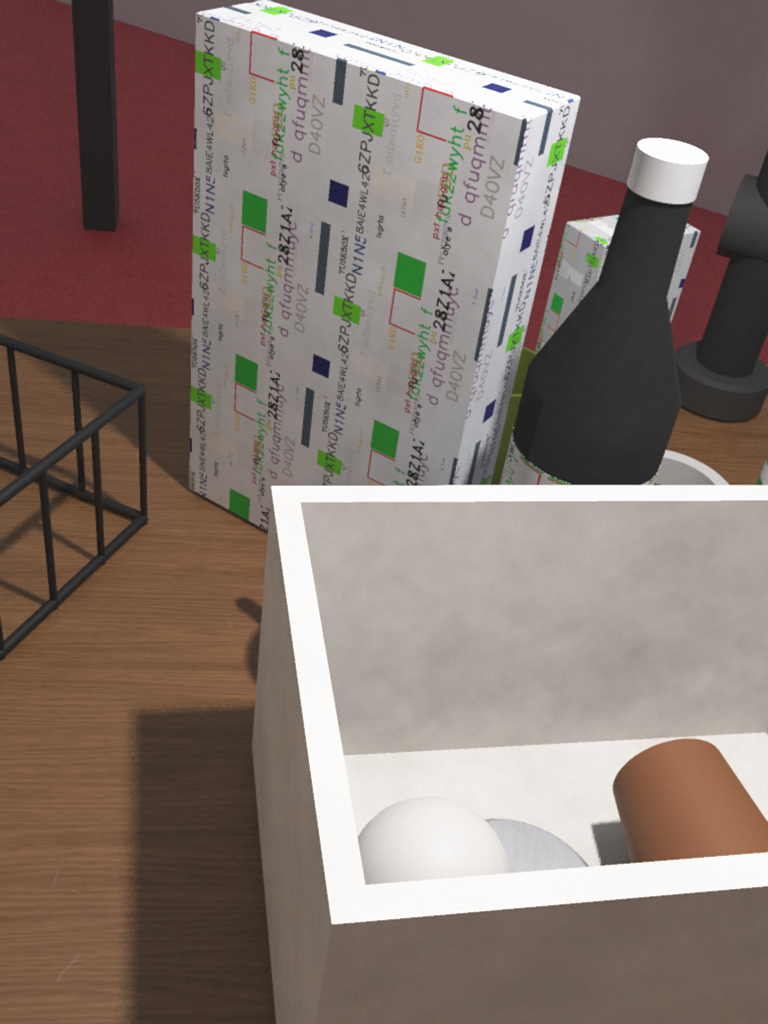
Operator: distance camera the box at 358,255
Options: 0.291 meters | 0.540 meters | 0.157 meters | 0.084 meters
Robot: 0.540 meters
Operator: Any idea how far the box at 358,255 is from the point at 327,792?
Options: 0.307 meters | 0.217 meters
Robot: 0.307 meters
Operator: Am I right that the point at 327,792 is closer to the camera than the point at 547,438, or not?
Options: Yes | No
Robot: Yes
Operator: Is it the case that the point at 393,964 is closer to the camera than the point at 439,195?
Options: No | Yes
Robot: Yes
